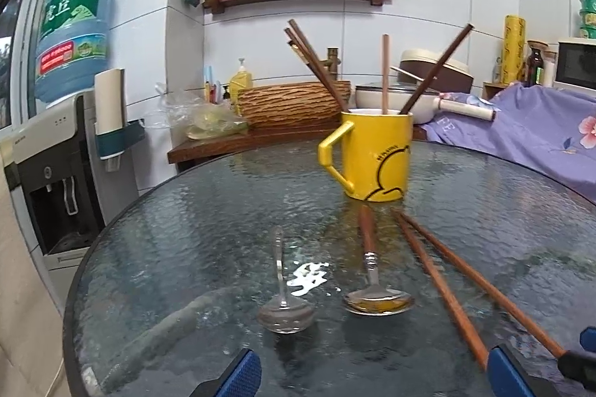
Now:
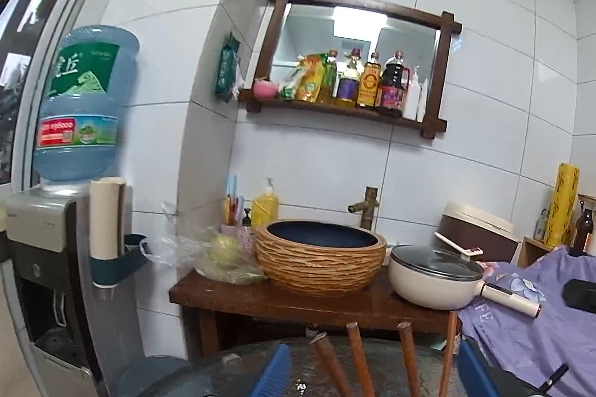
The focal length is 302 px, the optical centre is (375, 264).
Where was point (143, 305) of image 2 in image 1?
[144, 184]
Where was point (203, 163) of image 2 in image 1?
[183, 55]
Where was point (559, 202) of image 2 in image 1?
[509, 47]
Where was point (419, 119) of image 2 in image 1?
out of view
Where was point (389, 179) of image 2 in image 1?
[347, 42]
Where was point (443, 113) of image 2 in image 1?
out of view
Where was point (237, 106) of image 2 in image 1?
[203, 12]
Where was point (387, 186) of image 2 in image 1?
[346, 48]
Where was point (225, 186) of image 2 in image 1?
[203, 76]
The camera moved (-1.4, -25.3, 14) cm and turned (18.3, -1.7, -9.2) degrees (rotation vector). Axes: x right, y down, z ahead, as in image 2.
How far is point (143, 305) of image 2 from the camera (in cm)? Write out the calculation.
Match in image 1: (144, 184)
Lens distortion: too large to triangulate
Estimated depth ≈ 71.2 cm
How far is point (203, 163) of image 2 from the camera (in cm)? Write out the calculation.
Match in image 1: (183, 55)
Lens distortion: too large to triangulate
Estimated depth ≈ 77.1 cm
